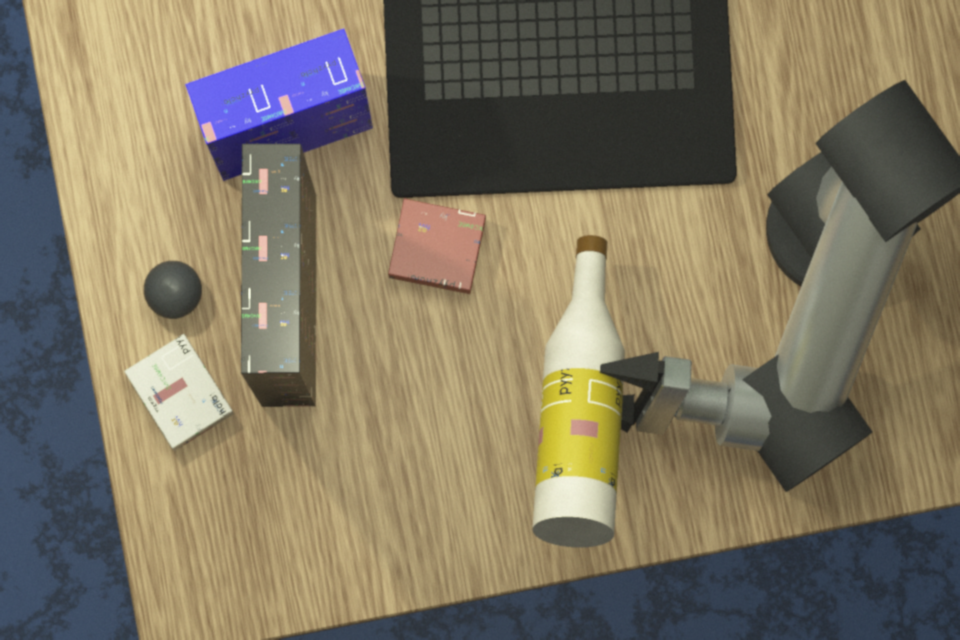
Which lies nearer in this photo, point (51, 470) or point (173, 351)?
point (173, 351)

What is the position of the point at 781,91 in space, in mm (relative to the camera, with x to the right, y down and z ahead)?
(296, -224, 3465)

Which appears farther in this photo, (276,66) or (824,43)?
(824,43)

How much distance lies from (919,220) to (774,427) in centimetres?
24.8

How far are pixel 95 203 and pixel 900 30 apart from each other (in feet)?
2.651

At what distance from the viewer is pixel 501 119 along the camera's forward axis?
11.319 feet

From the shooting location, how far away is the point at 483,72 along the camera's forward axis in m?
3.455

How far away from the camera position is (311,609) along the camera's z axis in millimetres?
3401

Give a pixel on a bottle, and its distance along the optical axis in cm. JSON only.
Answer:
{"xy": [580, 414], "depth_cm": 327.8}

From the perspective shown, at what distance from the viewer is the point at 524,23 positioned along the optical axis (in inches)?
136.27

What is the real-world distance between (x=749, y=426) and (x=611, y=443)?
0.451 feet

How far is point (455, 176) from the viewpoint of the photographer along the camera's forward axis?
344.3 centimetres

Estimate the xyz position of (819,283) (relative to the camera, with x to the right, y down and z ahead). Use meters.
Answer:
(0.312, -0.034, 3.249)

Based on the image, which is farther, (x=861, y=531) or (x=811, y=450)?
(x=861, y=531)

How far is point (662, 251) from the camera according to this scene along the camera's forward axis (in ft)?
11.301

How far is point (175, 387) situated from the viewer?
3.402 m

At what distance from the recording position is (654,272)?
3.442 meters

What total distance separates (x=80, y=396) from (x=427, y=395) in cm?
85.5
